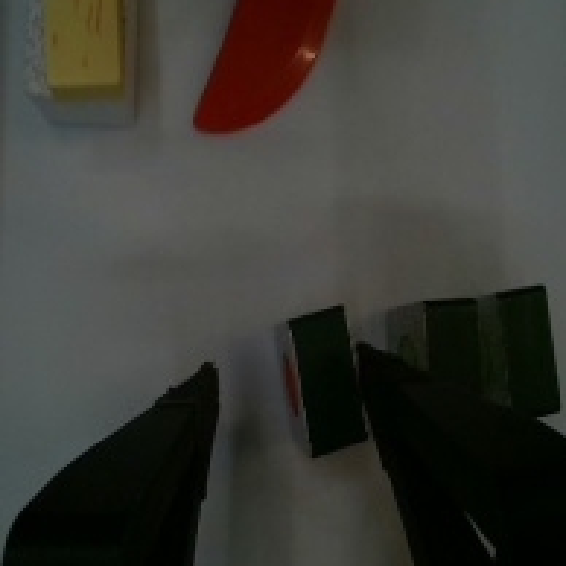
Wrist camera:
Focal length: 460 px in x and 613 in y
depth reading for the spot at pixel [112, 97] - 7 inches
camera range to the white cutting board at [170, 249] - 7 inches
the spot at pixel [447, 126] depth value - 8 inches
distance camera to the spot at pixel [74, 156] - 7 inches
the spot at pixel [512, 126] distance from viewpoint - 8 inches
the spot at pixel [258, 16] distance from viewpoint - 8 inches
distance from camera to the spot at pixel [138, 121] - 8 inches
camera-to-spot at pixel [439, 91] distance - 8 inches
